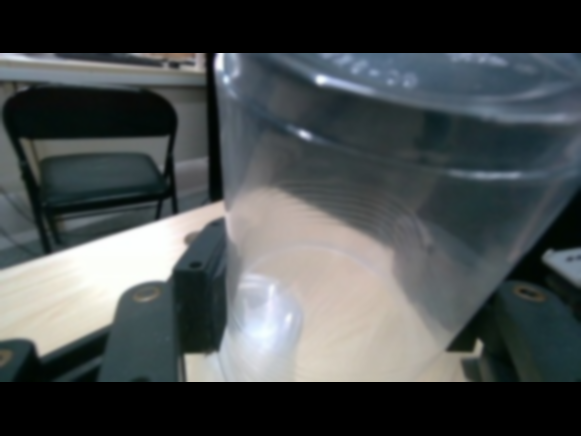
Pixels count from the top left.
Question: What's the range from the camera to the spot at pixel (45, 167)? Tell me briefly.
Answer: About 102.8 cm.

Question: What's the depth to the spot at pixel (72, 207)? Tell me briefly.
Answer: The depth is 91.6 cm.

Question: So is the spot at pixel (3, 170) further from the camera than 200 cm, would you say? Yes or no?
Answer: no

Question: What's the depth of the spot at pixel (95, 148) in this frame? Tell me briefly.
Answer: Around 127.5 cm.

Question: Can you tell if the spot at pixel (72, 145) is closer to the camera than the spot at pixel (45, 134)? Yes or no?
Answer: no

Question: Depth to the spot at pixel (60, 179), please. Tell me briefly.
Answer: That's 97.4 cm.

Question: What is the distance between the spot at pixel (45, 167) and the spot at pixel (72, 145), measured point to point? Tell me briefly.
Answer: That's roughly 23.6 cm.

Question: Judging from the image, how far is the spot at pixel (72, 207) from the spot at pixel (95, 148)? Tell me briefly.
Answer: My estimate is 47.7 cm.

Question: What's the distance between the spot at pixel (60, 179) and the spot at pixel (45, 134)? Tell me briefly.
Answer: I get 20.5 cm.

